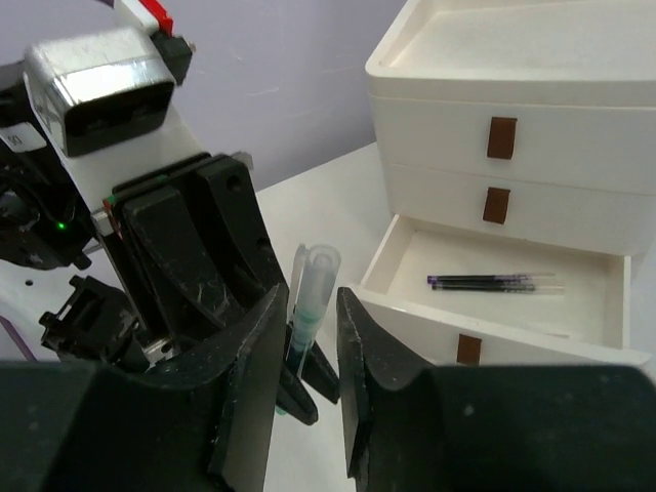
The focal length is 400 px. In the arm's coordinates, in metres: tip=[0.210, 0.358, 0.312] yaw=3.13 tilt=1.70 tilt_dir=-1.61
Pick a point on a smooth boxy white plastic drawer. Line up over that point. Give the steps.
Smooth boxy white plastic drawer: pixel (575, 327)
Going straight down, the gripper lands: below the picture
Offset right in the picture ≈ 0.207 m
Offset up in the picture ≈ 0.153 m
Picture right, in the arm's axes = (cos(yaw), sin(yaw)) = (cos(3.13), sin(3.13)) = (-1.000, 0.012)
Picture up, in the arm's axes = (-sin(yaw), cos(yaw)) = (-0.012, -1.000)
Move = offset right * picture right + offset up * picture up = 0.207 * (-1.000, 0.012) + 0.153 * (-0.012, -1.000) = (-0.209, -0.151) m
Target = tip + move = (0.210, 0.358) + (-0.209, -0.151) = (0.001, 0.207) m
Length of the move = sqrt((-0.209)^2 + (-0.151)^2) = 0.258 m
Lined up to begin with (within 0.02 m)? 0.258 >= 0.02, so no
